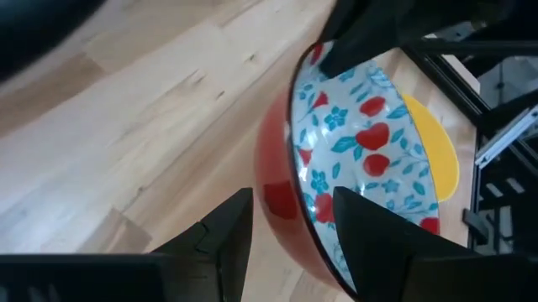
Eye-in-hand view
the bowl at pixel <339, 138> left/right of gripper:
right
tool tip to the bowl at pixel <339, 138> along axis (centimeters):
7
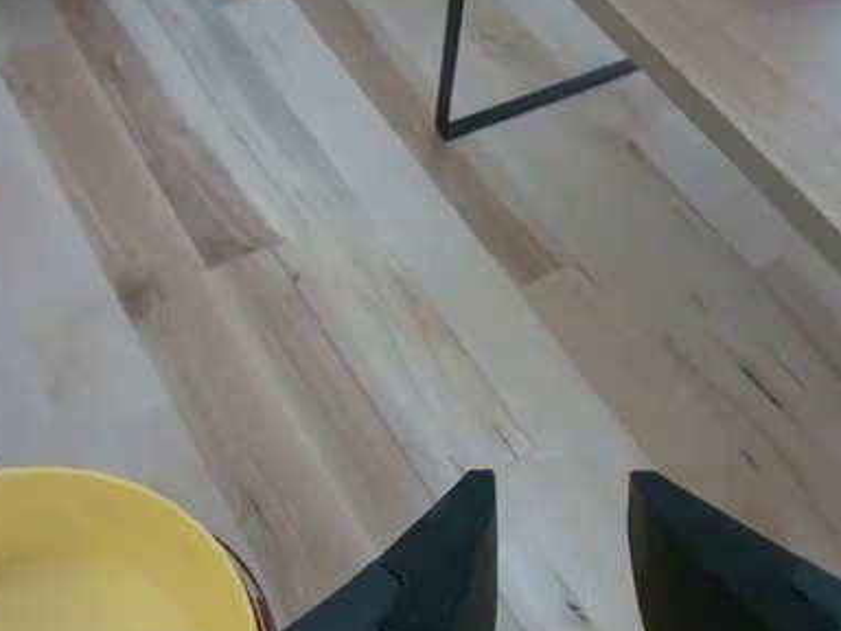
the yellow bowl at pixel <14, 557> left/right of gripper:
left
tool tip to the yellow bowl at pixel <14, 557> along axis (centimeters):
8
